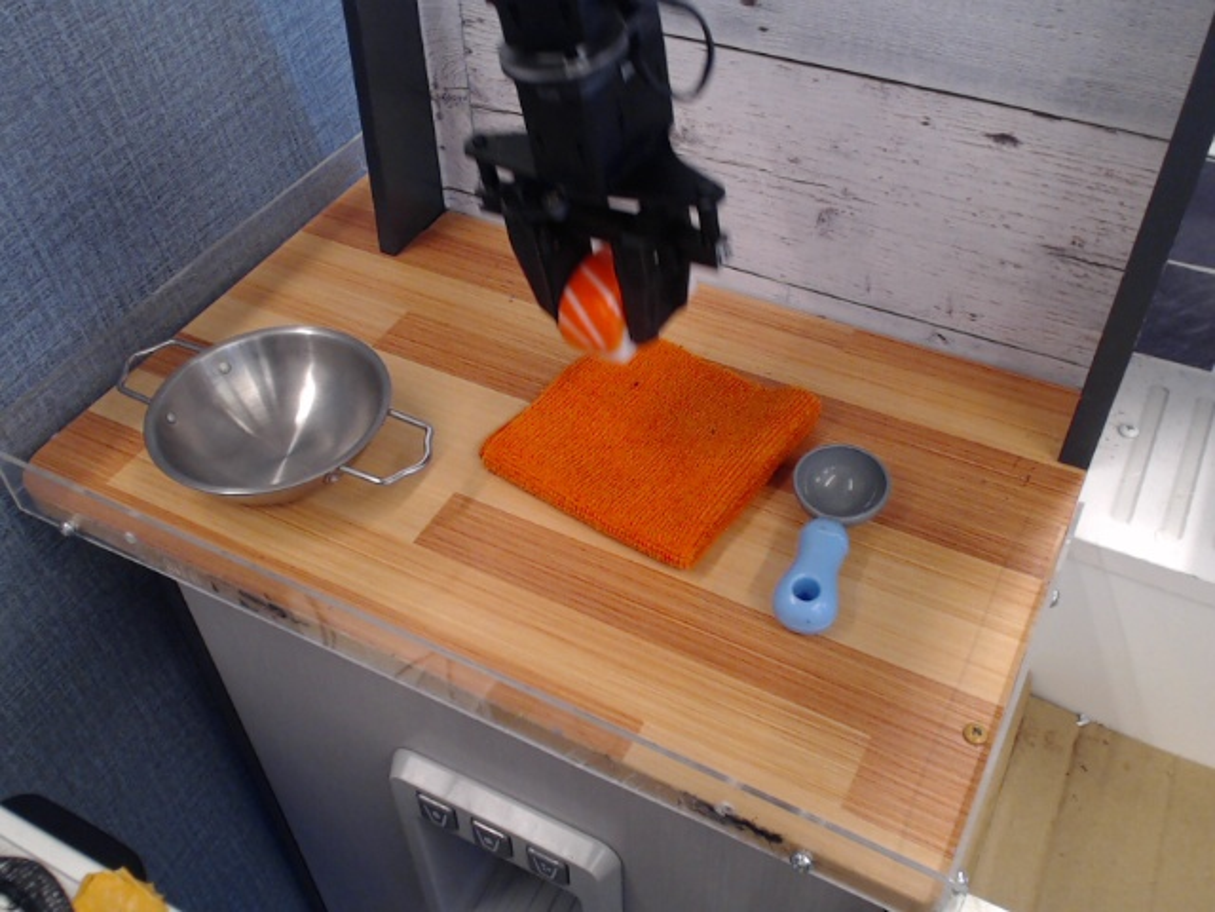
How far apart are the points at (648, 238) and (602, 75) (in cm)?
5.6
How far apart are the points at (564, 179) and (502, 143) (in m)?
0.038
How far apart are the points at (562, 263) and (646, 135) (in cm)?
6.2
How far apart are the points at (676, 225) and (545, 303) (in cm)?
6.8
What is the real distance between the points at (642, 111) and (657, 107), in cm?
1.0
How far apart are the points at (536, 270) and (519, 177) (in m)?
0.034
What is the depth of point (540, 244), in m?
0.414
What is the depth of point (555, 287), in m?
0.432
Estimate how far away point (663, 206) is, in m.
0.372
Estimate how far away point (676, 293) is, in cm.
42.4
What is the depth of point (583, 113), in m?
0.358
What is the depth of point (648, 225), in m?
0.385
